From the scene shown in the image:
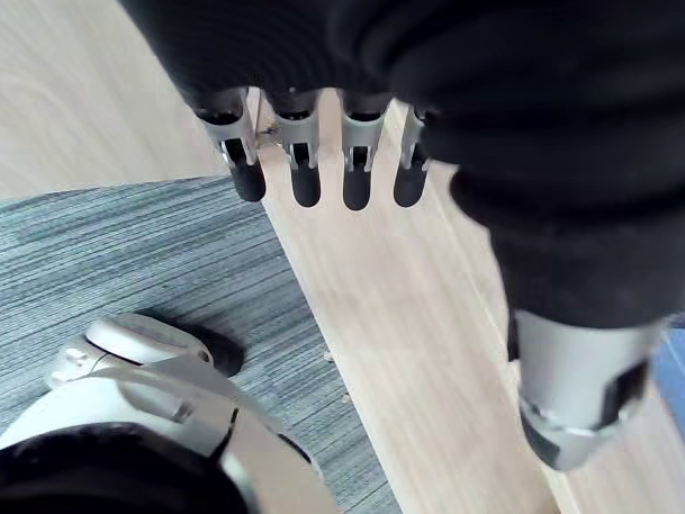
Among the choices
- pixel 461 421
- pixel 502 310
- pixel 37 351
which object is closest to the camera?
pixel 502 310

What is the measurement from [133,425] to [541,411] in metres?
0.100

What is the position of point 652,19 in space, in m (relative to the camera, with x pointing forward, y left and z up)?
(0.036, -0.033, 0.025)

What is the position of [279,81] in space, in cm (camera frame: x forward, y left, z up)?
(7.7, 1.4, 3.9)

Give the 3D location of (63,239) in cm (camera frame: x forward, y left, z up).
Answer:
(54.0, 43.3, 2.8)

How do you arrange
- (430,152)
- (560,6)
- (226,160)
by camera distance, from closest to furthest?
(560,6) → (430,152) → (226,160)

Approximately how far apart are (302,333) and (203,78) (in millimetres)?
570

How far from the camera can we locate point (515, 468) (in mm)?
621

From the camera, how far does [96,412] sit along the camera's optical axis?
93mm

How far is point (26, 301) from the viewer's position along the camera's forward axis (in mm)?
514

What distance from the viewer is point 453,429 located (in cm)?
60.0

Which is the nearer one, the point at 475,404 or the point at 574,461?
the point at 574,461

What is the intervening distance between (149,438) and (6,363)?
60.4 centimetres

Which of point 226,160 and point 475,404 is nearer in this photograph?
point 226,160

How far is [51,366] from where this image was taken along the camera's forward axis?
510 mm

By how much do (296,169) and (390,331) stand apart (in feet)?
1.571

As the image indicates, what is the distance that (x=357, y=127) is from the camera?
0.143 metres

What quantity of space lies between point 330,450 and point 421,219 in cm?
44.9

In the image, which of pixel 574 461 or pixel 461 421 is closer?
pixel 574 461

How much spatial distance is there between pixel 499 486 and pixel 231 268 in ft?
2.032

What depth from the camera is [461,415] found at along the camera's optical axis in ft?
1.994

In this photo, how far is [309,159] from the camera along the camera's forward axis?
15.6cm

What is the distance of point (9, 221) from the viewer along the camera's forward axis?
1.715ft
